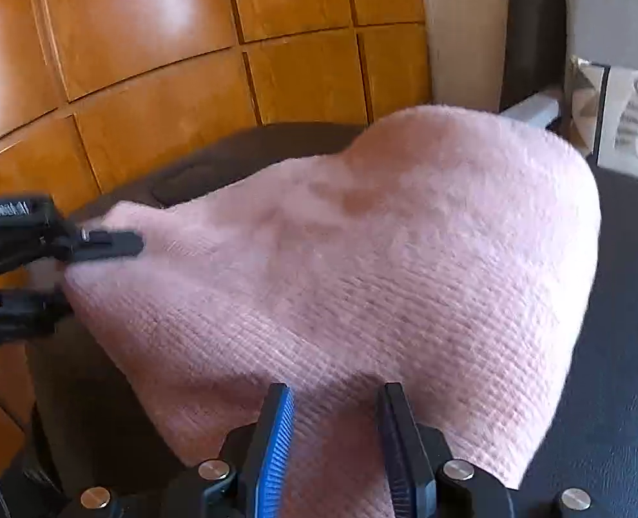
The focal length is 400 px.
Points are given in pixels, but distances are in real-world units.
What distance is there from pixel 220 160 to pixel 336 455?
22.84 inches

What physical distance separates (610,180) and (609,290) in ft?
0.697

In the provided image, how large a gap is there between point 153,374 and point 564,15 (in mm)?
1134

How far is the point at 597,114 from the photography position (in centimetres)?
62.7

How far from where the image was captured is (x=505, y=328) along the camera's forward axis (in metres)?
0.116

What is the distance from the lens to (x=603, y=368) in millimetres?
168

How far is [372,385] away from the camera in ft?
0.388

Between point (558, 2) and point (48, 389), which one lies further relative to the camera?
point (558, 2)

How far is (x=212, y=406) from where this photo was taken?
0.131 metres

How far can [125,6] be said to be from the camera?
0.562 meters

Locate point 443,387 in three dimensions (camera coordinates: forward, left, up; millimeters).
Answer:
(111, -38, -39)

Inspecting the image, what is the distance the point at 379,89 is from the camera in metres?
1.111

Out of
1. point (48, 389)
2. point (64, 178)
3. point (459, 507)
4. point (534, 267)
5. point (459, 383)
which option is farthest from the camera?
point (64, 178)

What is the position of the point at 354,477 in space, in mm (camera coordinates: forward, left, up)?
(101, -10, -63)

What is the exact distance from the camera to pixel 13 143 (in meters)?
0.511

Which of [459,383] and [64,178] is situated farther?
[64,178]

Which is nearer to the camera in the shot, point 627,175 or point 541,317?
point 541,317

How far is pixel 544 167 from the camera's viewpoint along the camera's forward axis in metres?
0.156

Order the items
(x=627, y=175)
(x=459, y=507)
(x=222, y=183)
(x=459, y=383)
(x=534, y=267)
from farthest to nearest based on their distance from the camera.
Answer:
(x=222, y=183) → (x=627, y=175) → (x=534, y=267) → (x=459, y=383) → (x=459, y=507)

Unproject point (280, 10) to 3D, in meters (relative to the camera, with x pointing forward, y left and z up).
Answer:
(0.791, 0.095, 0.582)

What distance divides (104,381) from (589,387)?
0.297 m

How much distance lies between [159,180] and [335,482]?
608mm

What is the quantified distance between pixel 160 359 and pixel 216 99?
74.7 centimetres
